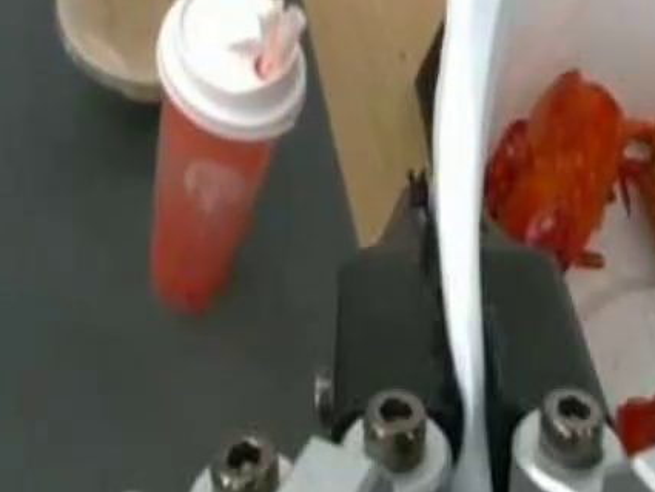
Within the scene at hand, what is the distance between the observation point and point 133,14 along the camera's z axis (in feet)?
2.158

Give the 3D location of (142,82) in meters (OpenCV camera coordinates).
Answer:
(-0.141, -0.094, 0.580)

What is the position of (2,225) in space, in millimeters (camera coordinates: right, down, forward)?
(-239, -11, 563)

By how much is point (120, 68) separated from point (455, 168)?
51.1 centimetres

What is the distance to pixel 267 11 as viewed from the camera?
465 mm

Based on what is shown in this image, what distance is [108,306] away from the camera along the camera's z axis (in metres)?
0.565

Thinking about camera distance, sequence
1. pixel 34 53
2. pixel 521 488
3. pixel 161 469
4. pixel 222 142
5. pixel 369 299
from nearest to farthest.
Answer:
pixel 521 488 → pixel 369 299 → pixel 222 142 → pixel 161 469 → pixel 34 53

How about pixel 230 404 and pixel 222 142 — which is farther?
pixel 230 404

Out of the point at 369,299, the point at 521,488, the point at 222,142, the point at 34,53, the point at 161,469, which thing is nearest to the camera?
the point at 521,488

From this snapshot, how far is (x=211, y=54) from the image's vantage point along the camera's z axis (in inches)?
17.42

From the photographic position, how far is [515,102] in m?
0.187

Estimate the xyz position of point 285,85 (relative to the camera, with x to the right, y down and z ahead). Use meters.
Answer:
(-0.024, -0.072, 0.449)

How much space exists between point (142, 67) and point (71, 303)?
0.547 feet

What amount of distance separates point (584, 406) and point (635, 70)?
0.128 meters

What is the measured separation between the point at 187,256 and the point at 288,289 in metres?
0.114

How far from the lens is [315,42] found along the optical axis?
76.5cm

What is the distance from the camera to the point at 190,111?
43.9 centimetres

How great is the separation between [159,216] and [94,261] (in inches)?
3.13

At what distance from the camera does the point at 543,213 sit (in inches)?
6.96

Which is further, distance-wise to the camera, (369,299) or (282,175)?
(282,175)

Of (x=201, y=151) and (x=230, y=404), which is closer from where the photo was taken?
(x=201, y=151)

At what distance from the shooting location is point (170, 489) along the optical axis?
1.706ft
